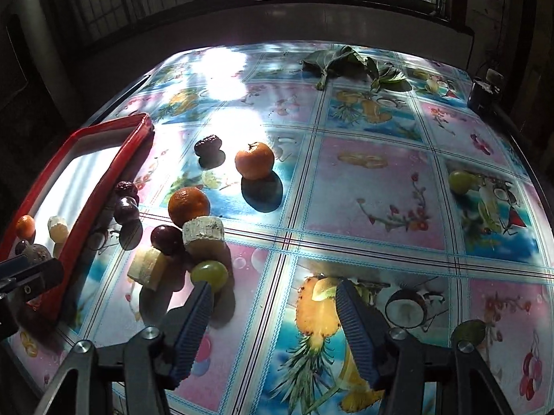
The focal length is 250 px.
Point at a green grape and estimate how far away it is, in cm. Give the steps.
Location: (210, 271)
Edges: (194, 267), (226, 282)
Size in pixels = √((226 - 194)² + (282 - 267)²) = 35 px
Physical size ≈ 2.4 cm
Depth = focal length × physical size / size in pixels = 250 × 2.4 / 35 = 17.1 cm
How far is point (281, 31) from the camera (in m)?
0.99
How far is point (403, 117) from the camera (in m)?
0.28
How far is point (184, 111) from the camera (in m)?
0.34
